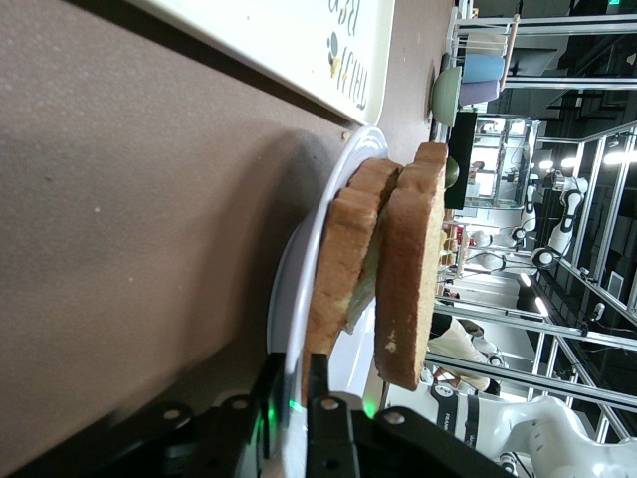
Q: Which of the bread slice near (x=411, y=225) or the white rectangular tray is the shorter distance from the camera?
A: the bread slice
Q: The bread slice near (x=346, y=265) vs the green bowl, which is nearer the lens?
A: the bread slice
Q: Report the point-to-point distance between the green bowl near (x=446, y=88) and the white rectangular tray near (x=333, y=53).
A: 70.7 centimeters
